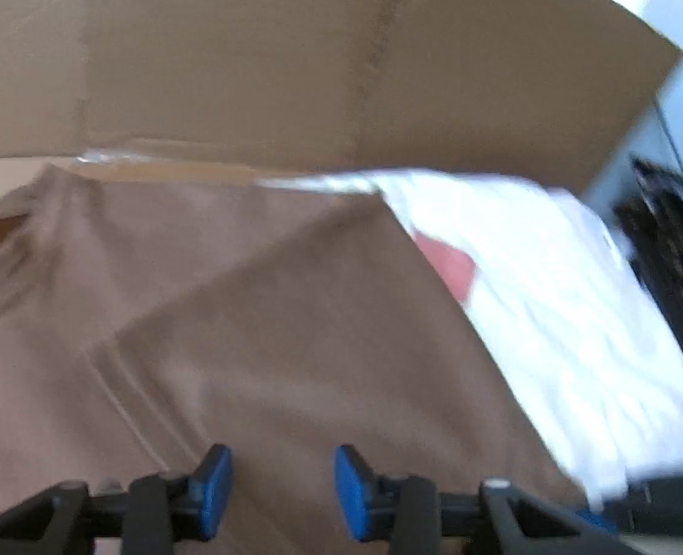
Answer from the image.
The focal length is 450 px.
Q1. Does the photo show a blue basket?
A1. nope

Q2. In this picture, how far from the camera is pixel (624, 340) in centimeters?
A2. 29.1

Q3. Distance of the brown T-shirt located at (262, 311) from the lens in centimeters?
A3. 20.2

